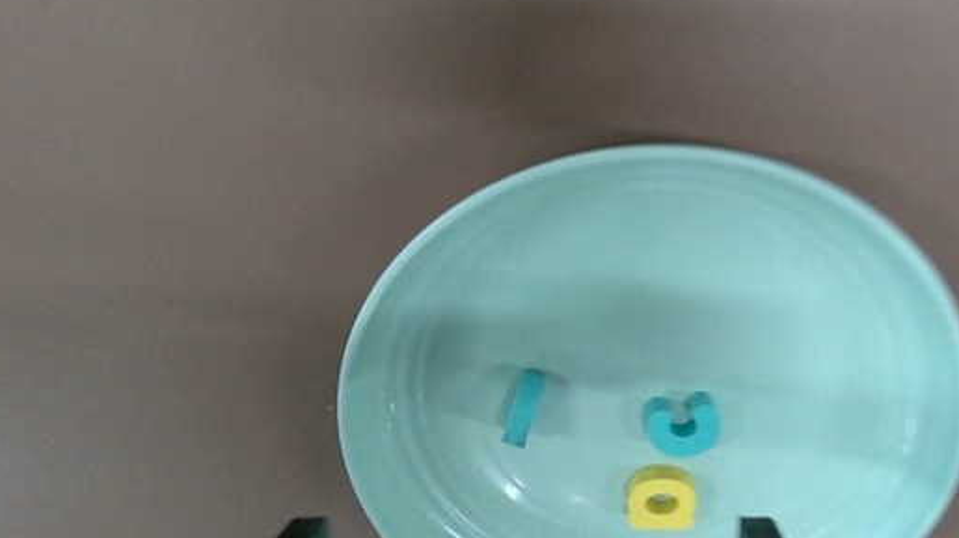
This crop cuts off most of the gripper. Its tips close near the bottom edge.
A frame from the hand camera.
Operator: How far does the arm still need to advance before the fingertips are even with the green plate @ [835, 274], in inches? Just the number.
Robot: 2.3
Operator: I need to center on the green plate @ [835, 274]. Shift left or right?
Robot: right
